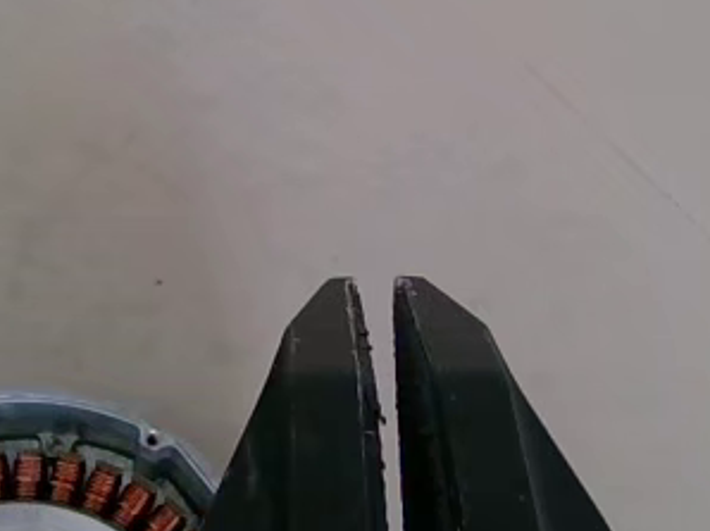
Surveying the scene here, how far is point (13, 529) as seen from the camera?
12.8cm

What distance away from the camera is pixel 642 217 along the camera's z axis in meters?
0.22

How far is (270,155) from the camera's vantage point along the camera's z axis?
0.20 m

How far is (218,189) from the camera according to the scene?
0.20 metres

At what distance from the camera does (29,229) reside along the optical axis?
0.606 feet

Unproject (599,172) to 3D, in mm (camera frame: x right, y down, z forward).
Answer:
(57, -22, 225)

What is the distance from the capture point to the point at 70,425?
0.459 feet

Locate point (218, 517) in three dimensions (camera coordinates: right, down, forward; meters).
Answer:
(-0.010, 0.019, 0.072)

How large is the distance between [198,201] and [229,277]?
0.02 m

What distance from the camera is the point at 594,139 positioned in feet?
0.75

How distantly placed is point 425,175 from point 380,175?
11 millimetres

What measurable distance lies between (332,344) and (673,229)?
0.16 metres

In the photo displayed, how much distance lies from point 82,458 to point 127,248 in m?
0.06

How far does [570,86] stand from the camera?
0.23 metres

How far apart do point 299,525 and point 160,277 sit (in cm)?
12.4

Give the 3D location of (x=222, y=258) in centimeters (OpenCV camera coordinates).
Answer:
(-2.7, -0.2, 19.2)

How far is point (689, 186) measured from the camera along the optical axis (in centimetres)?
23.1
